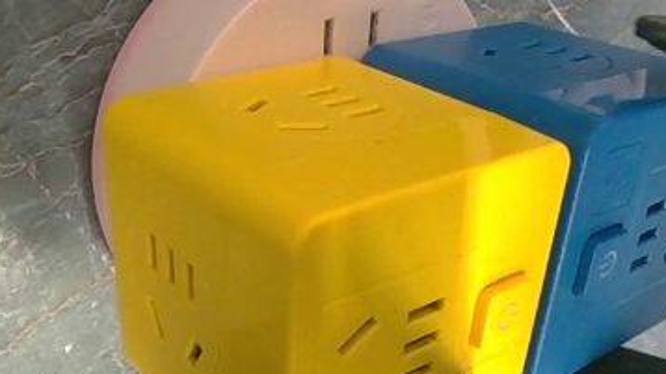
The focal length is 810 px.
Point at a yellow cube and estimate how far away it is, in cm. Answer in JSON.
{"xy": [337, 203], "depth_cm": 10.9}
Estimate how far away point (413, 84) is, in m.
0.150
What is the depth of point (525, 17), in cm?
24.8
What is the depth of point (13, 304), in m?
0.183
